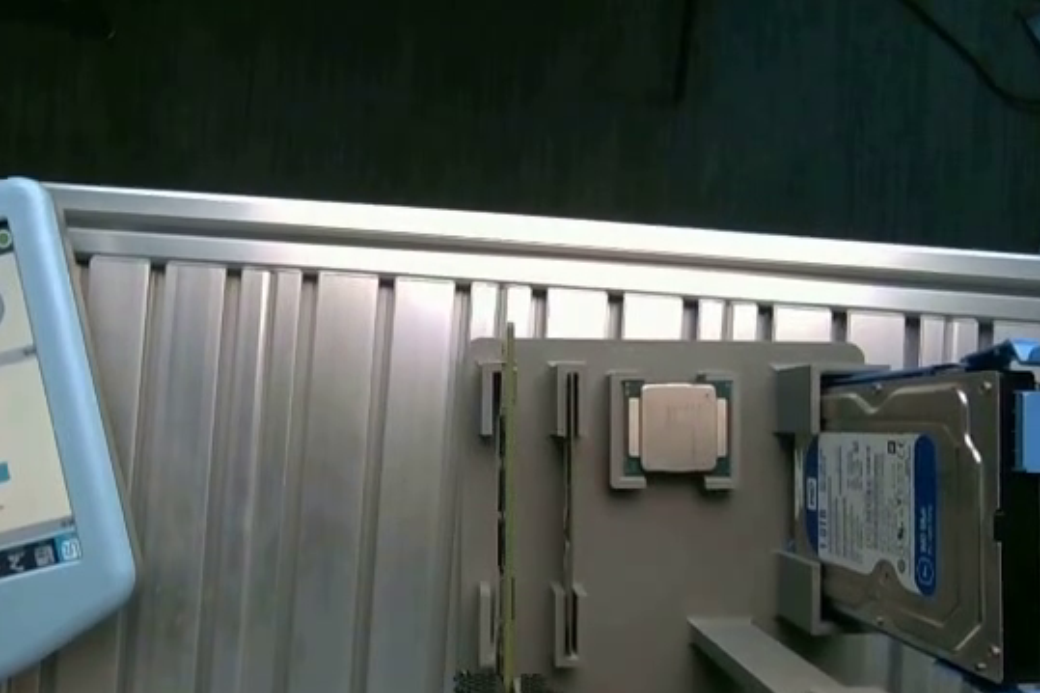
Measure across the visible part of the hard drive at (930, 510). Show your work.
Real size ≈ 10.2 cm
Endpoints: (928, 653), (933, 374)
Size in pixels = √((933 − 928)² + (653 − 374)²) = 279 px
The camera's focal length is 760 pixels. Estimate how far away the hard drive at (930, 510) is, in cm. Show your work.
Distance from the camera = focal length × real size ÷ size in pixels = 760 × 10.2 ÷ 279 = 27.8 cm
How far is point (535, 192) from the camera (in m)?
1.23
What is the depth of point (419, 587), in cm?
39.0
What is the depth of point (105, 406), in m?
0.39
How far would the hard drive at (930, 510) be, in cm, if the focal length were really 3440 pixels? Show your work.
Distance from the camera = focal length × real size ÷ size in pixels = 3440 × 10.2 ÷ 279 = 125.8 cm
